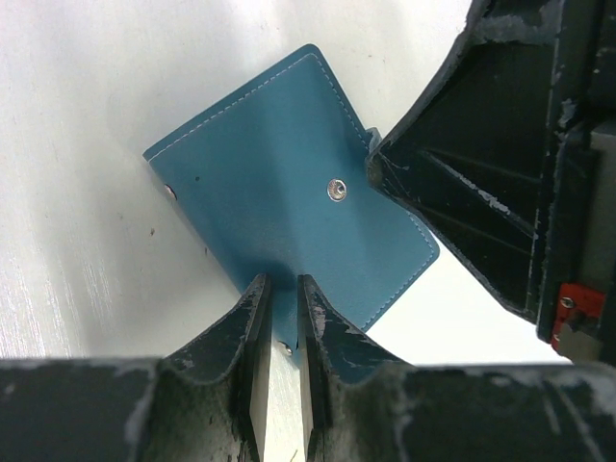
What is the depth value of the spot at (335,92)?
The spot at (335,92) is at a depth of 0.162 meters.

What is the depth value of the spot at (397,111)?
The spot at (397,111) is at a depth of 0.214 meters.

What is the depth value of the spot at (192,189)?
The spot at (192,189) is at a depth of 0.140 meters.

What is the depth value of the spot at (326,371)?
The spot at (326,371) is at a depth of 0.067 meters.

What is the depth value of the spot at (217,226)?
The spot at (217,226) is at a depth of 0.144 meters.

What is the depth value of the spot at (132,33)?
The spot at (132,33) is at a depth of 0.148 meters.

